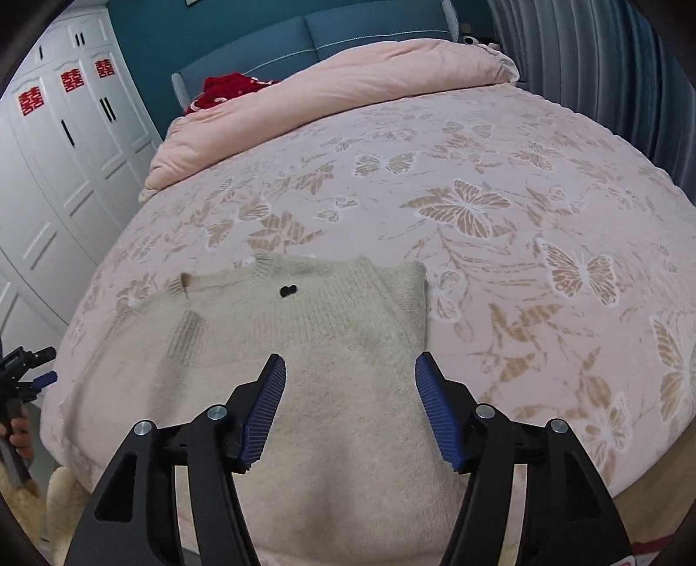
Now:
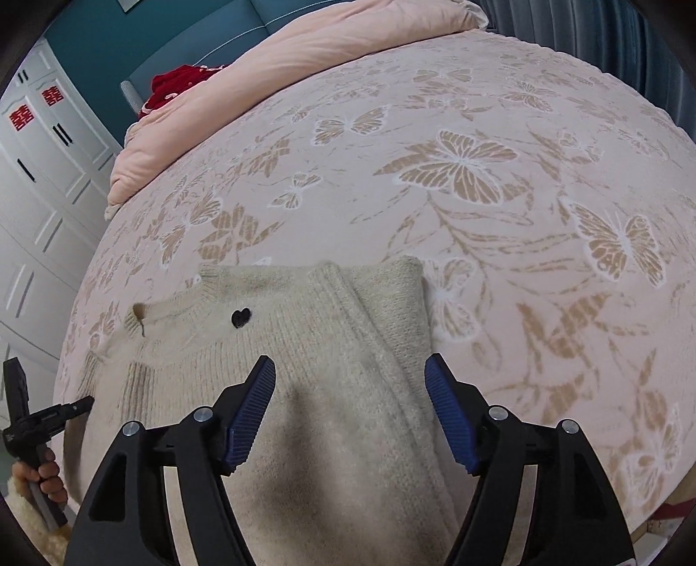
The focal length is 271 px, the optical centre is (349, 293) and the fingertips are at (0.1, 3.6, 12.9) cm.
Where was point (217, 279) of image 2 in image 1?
[271, 262]
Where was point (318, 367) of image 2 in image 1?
[353, 322]
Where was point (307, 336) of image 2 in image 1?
[345, 303]
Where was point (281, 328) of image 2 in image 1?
[323, 299]
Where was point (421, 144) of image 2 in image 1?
[438, 189]
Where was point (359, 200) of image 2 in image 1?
[386, 224]
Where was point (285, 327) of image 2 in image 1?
[327, 297]
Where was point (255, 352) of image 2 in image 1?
[301, 314]
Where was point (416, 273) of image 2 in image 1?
[421, 272]
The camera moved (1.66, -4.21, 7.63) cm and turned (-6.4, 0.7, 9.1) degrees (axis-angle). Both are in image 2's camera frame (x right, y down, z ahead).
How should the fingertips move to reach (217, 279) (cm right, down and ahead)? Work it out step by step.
In image 1: (271, 262)
Lens distortion: too large to triangulate
Estimated depth: about 22.4 cm
Right of the camera: about -12.0 cm
Down from the camera: about -1.2 cm
Offset = (right, down, depth) - fingertips = (-12.0, -1.2, 22.4) - (0.1, 3.6, 12.9) = (-12.1, -4.8, 9.5) cm
Is that point where the fingertips would close? no
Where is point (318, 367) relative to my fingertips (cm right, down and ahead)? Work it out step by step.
In image 1: (353, 322)
Lens distortion: small
Corrected for the turn = (353, 322) rotated by (6.4, -0.7, -9.1) degrees = (352, 291)
Shift in y = 291 - 367 = -76 px
Pixels from centre = 291 - 293 = -2 px
Depth = (focal length * move down - pixels from centre * move ahead) / shift = (271 * (-4.21) - (-2) * 7.63) / (-76) = (-1140.91 - (-15.26)) / (-76) = -1125.65 / (-76) = 14.8 cm
Right of the camera: about -1.8 cm
Down from the camera: about 4.2 cm
Offset = (right, down, depth) - fingertips = (-1.8, 4.2, 14.8) - (0.1, 3.6, 12.9) = (-1.9, 0.6, 1.9) cm
Is that point where the fingertips would close? no
